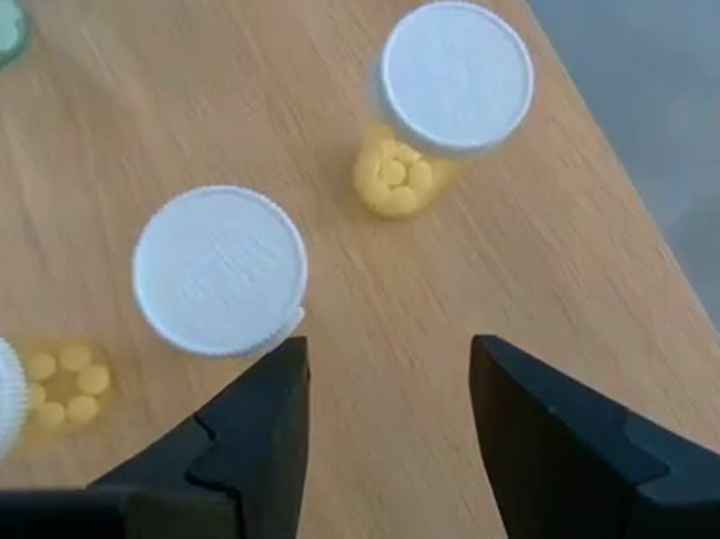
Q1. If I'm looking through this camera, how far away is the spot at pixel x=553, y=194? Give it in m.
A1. That's 0.169 metres.

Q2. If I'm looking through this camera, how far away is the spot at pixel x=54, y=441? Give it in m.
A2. That's 0.143 metres.

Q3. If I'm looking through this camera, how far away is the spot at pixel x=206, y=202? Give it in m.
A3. That's 0.094 metres.

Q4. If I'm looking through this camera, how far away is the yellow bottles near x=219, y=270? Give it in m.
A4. That's 0.092 metres.

